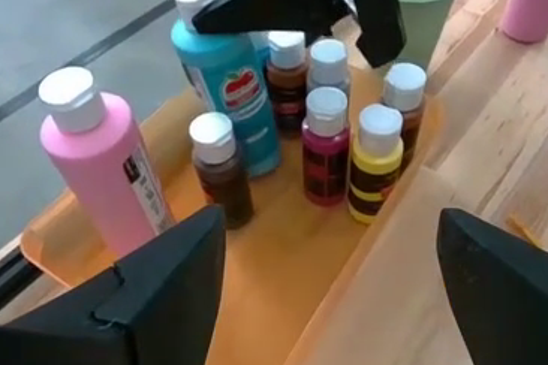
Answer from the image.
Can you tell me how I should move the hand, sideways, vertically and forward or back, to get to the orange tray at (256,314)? 1.3 inches left, 6.3 inches down and 6.9 inches forward
